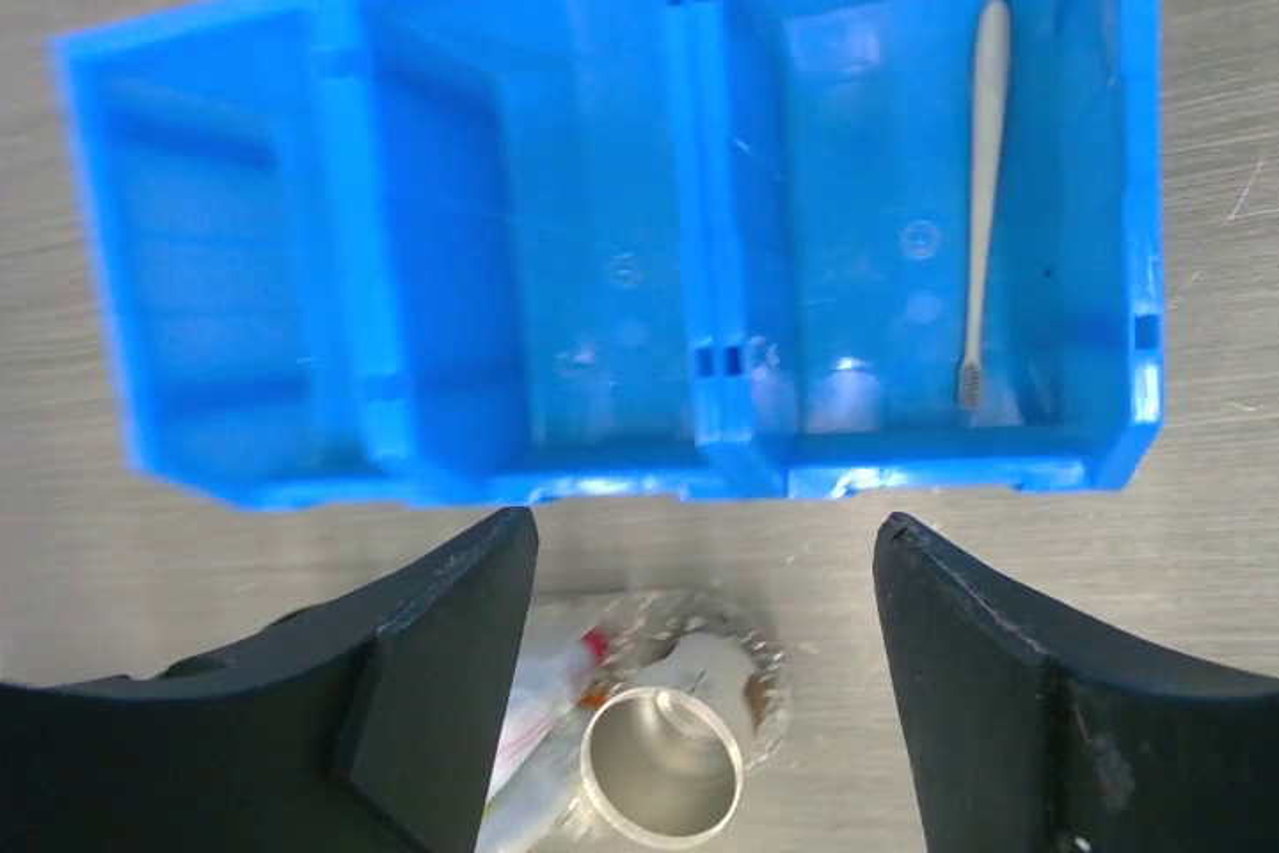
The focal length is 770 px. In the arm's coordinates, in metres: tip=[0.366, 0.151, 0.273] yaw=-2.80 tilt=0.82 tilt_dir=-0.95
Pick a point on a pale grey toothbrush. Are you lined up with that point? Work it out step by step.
Pale grey toothbrush: pixel (992, 48)
Going straight down, the gripper lands at: (845, 426)
Offset right in the image ≈ 0.065 m
Offset up in the image ≈ 0.171 m
Image right, in the arm's axes = (cos(yaw), sin(yaw)) = (cos(-2.80), sin(-2.80)) = (-0.942, -0.335)
Image up, in the arm's axes = (-sin(yaw), cos(yaw)) = (0.335, -0.942)
Move = offset right * image right + offset up * image up = 0.065 * (-0.942, -0.335) + 0.171 * (0.335, -0.942) = (-0.004, -0.183) m
New position = tip + move = (0.366, 0.151) + (-0.004, -0.183) = (0.362, -0.032) m
Length of the move = sqrt((-0.004)^2 + (-0.183)^2) = 0.183 m
Lined up (within 0.02 m)? 0.183 >= 0.02, so no
